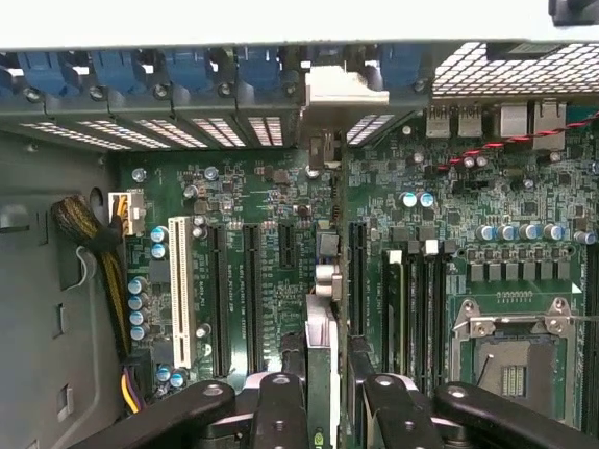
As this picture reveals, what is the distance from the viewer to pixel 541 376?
24.7 centimetres

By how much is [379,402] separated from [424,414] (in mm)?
10

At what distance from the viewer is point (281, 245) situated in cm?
23.3

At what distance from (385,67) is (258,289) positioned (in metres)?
0.156

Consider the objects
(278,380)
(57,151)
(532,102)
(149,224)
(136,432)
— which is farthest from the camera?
(149,224)

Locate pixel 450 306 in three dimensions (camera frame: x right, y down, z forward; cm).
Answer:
(9.0, 4.9, 24.5)

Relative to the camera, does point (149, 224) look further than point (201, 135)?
Yes

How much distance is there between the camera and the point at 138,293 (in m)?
0.233

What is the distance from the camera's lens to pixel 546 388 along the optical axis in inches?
9.78

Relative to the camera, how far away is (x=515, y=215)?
0.243 metres

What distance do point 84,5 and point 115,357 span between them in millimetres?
208

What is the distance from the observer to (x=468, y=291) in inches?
9.64

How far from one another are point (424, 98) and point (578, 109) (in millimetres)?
152

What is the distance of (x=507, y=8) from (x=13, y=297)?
0.183 m

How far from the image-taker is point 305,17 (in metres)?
0.088

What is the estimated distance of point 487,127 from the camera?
0.227m

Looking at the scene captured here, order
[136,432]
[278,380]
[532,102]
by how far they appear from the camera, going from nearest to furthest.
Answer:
[136,432] → [278,380] → [532,102]

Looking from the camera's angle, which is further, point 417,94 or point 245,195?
point 245,195

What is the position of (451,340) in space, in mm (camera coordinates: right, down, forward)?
(91, 69, 246)

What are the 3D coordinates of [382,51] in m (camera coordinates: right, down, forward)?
(0.023, -0.048, 0.114)

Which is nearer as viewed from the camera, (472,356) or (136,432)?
(136,432)

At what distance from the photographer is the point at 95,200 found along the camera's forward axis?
0.221 metres

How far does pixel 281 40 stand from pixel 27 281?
0.469ft
